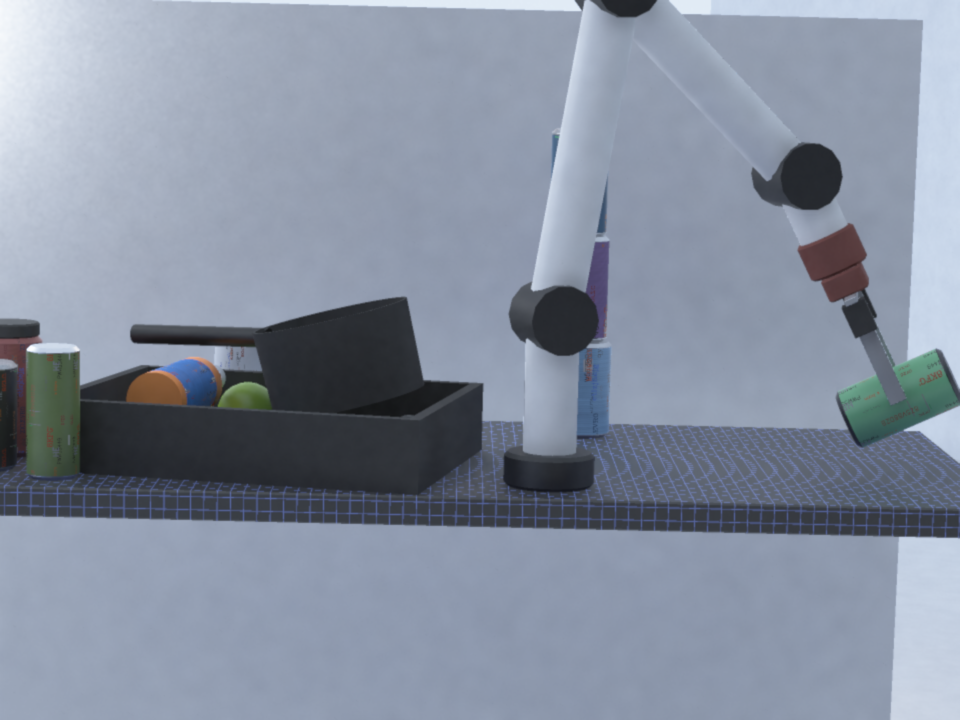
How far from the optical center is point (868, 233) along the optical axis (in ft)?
10.054

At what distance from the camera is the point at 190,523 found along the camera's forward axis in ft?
10.184

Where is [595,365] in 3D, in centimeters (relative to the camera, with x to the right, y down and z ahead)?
(13.3, 0.6, 279.0)

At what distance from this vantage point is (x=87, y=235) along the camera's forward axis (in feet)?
10.034

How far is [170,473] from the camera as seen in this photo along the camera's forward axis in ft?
8.087

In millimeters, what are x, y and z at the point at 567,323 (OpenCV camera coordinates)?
(88, -37, 2431)

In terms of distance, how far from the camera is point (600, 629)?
3.125 m

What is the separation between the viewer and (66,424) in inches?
95.82

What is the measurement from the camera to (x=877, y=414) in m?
2.564

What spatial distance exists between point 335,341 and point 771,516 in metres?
0.485

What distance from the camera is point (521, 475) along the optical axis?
2449 mm

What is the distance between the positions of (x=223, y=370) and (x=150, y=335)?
0.101 metres

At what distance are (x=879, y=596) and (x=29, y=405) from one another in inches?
47.73

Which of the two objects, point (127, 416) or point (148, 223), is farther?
point (148, 223)

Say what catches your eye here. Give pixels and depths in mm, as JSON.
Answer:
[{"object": "pot", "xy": [319, 354], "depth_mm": 2521}]

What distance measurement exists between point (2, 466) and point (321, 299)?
2.238 ft

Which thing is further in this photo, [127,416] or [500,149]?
[500,149]
